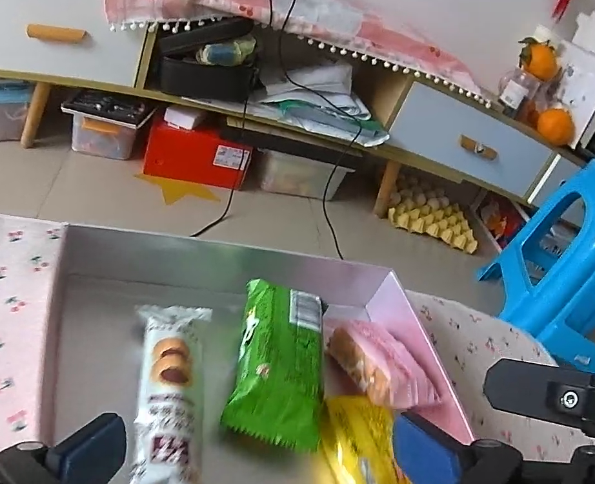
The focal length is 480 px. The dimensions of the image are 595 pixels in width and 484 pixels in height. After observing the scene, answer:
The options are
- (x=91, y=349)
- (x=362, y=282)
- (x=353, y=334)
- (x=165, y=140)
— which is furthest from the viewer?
(x=165, y=140)

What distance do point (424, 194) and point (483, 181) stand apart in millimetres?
228

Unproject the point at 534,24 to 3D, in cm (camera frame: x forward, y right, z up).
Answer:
(119.6, 70.0, 65.8)

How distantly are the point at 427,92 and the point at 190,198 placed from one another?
0.57 meters

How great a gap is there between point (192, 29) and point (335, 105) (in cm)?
34.4

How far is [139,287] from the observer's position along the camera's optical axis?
32.2 centimetres

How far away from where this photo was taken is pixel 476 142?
3.665 ft

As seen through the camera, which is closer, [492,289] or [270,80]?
[270,80]

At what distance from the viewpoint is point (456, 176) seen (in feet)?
3.87

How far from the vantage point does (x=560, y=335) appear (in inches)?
35.88

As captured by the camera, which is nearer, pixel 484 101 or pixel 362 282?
pixel 362 282

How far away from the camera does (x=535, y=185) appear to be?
122.5 centimetres

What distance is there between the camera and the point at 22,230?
0.32 m

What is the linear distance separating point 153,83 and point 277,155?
0.32m

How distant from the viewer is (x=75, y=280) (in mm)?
301

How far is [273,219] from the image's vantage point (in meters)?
1.08

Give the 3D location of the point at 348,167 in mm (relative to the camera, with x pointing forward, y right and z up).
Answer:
(1120, 121, 177)

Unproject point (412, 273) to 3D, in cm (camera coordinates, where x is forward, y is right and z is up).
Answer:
(112.6, 27.5, -6.9)

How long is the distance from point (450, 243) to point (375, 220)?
24.4cm

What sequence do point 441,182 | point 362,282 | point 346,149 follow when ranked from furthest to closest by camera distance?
point 441,182 → point 346,149 → point 362,282

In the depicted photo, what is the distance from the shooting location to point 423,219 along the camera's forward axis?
1285 millimetres

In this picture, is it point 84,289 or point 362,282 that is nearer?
point 84,289

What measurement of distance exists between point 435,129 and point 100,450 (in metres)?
1.09
